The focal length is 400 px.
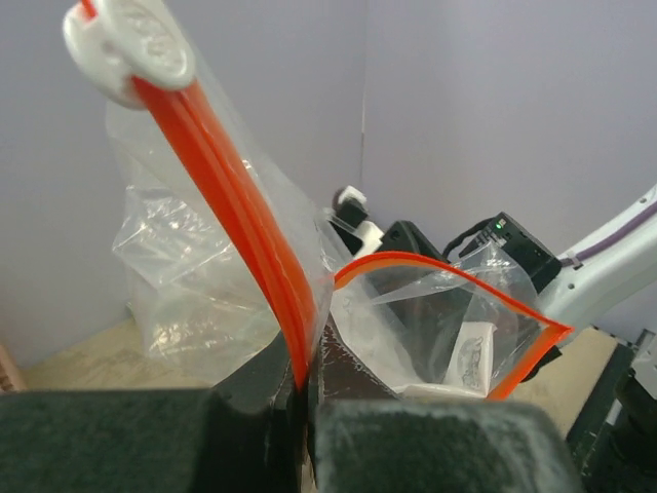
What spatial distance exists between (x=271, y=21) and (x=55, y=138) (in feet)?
1.445

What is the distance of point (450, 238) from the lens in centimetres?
98.4

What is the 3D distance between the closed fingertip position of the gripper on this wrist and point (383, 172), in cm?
96.2

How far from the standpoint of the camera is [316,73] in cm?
89.1

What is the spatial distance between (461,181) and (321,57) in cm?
41.9

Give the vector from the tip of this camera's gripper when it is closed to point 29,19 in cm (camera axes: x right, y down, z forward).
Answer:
(-39.6, -33.1, 37.8)

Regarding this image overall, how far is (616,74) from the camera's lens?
2.086 ft

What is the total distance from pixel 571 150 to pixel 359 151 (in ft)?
1.732

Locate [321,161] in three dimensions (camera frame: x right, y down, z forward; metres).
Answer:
(-0.030, -0.223, 1.008)

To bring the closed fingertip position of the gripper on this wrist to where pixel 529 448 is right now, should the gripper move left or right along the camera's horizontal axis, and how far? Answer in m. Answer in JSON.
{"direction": "right", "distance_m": 0.023}

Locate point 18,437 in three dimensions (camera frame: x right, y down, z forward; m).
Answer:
(-0.024, 0.014, 0.030)

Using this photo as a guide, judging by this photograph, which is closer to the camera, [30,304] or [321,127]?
[30,304]

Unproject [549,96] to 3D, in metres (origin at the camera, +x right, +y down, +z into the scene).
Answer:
(0.390, -0.278, 0.714)

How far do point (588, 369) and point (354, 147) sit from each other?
2.395 feet

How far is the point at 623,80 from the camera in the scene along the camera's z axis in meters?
0.632

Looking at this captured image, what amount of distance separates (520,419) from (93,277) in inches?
32.08

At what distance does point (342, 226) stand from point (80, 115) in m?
0.530

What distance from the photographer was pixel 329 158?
3.358 ft

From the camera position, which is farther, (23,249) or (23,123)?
(23,249)

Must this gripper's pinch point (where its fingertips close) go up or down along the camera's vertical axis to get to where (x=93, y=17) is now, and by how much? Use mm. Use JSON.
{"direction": "up", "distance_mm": 59}

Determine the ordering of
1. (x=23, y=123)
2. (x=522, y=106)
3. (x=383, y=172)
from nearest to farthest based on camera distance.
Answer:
1. (x=23, y=123)
2. (x=522, y=106)
3. (x=383, y=172)

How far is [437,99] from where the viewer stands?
2.880 feet

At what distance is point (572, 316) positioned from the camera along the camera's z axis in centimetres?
33.6

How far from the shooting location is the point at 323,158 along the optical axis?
1.008 metres

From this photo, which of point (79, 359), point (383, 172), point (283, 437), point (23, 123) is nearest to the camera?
point (283, 437)

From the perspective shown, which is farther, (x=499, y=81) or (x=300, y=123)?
(x=300, y=123)

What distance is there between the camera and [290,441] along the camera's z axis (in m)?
0.068
